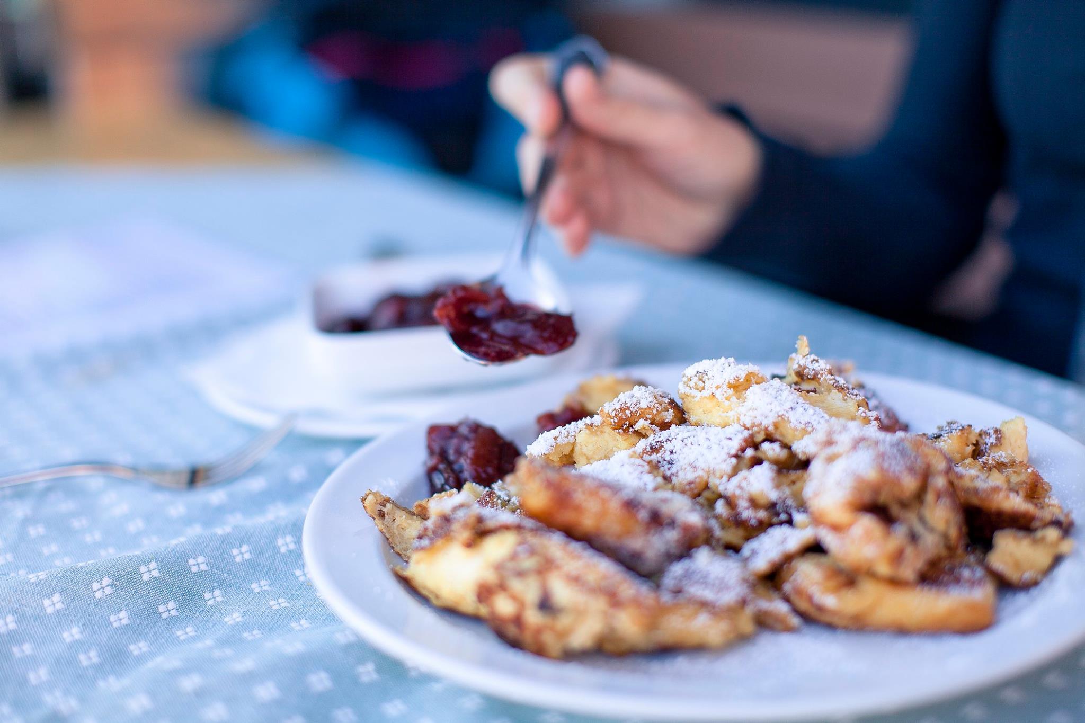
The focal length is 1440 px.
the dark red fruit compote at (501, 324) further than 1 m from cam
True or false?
false
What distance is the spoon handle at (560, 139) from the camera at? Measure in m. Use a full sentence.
Looking through the camera, the spoon handle at (560, 139) is about 0.567 m away.
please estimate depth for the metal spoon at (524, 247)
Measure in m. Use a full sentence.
From the lens, the metal spoon at (524, 247) is about 0.526 m away.
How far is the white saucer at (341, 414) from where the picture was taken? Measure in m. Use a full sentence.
The depth of the white saucer at (341, 414) is 0.475 m.
